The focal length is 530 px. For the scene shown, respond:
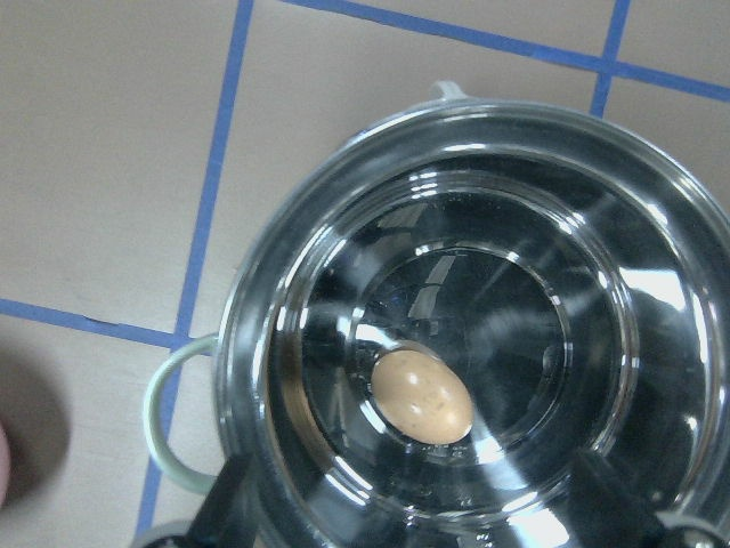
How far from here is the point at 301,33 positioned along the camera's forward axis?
1.096 feet

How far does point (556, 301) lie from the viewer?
30.9cm

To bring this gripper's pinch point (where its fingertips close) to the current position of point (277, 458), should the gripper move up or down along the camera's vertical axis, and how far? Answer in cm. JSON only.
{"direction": "down", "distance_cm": 2.5}

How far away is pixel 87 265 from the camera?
331 mm

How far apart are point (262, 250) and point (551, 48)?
0.804 feet

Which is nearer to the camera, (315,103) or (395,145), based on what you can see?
(395,145)

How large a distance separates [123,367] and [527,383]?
0.822 ft

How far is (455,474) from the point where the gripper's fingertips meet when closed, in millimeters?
161

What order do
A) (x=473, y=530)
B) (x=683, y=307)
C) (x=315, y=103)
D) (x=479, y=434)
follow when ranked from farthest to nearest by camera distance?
(x=315, y=103)
(x=479, y=434)
(x=473, y=530)
(x=683, y=307)

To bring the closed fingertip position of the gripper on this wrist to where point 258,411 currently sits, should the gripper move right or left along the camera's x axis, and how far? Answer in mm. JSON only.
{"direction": "left", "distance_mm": 61}

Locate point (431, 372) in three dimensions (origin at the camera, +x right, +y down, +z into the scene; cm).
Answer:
(3.5, 5.7, 30.0)

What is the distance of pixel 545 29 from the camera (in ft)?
1.115

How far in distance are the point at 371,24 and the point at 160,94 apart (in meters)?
0.140

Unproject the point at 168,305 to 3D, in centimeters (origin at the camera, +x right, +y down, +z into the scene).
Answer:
(-12.8, 2.0, 33.4)

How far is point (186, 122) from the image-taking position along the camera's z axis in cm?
33.2

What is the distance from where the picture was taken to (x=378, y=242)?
0.287 metres

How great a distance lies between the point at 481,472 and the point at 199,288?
0.205m

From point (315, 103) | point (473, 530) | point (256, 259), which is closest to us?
point (256, 259)

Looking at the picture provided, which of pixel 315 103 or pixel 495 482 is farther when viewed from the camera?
pixel 315 103

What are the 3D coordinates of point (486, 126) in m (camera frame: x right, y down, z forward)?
(0.047, -0.059, 0.213)

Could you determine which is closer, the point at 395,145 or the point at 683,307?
the point at 395,145

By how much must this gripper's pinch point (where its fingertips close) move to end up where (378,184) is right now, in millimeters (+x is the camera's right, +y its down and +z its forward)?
(-8, -98, 76)

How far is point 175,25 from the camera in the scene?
1.085ft

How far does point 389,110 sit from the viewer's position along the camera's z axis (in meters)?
0.337

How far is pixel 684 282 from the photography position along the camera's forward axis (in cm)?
24.1

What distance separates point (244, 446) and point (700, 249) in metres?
0.213

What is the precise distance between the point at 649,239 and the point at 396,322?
13.8 centimetres
